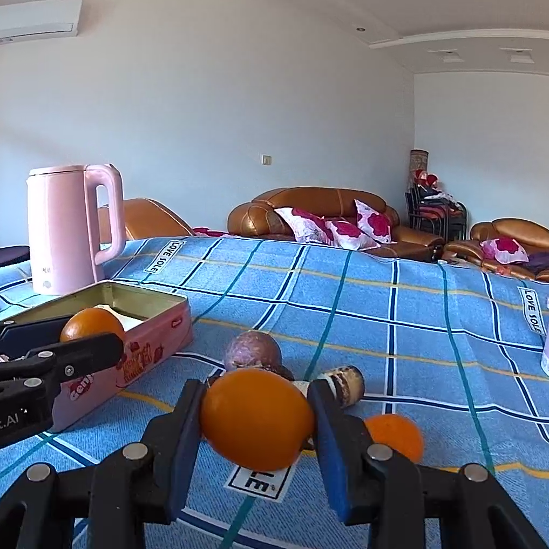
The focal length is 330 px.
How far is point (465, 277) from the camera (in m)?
0.428
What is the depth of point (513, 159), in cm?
275.9
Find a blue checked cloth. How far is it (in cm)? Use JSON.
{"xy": [443, 345], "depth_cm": 33.6}
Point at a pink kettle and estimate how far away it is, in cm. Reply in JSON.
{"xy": [68, 255], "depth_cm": 47.8}
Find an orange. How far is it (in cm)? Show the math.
Position in the image: (254, 416)
Edge pixels: (206, 392), (303, 443)
Apparent span = √((303 - 206)² + (443 - 392)²) = 110 px
Physical span ≈ 3.5 cm
Distance = focal length × physical span / apparent span = 330 × 3.5 / 110 = 10.5 cm
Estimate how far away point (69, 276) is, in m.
0.486
